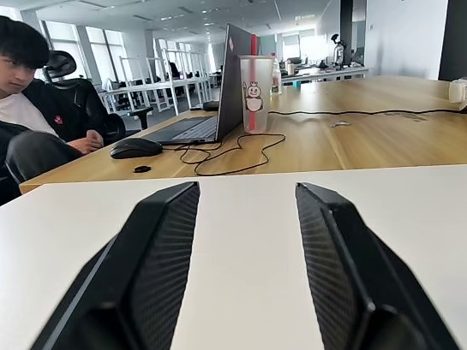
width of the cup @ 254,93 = 65 millimetres
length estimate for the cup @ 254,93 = 164 millimetres
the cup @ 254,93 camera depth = 568 millimetres
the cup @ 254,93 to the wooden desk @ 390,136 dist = 286 millimetres
